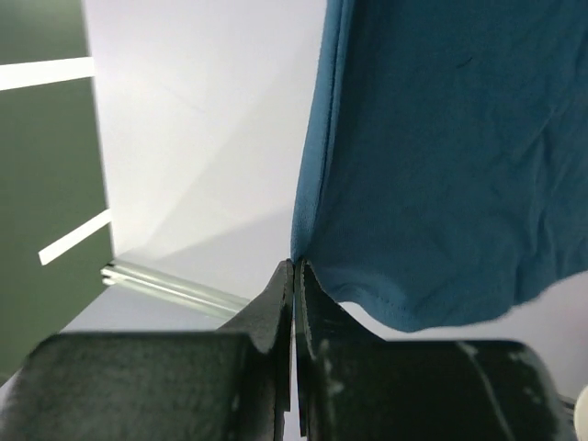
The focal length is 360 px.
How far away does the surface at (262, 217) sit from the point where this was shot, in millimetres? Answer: 467
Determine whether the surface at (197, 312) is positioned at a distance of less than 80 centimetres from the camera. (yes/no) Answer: Yes.
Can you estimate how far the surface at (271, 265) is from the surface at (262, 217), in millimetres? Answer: 77
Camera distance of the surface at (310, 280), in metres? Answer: 0.117
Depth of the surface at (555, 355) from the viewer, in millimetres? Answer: 471
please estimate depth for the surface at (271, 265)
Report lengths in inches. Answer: 19.8
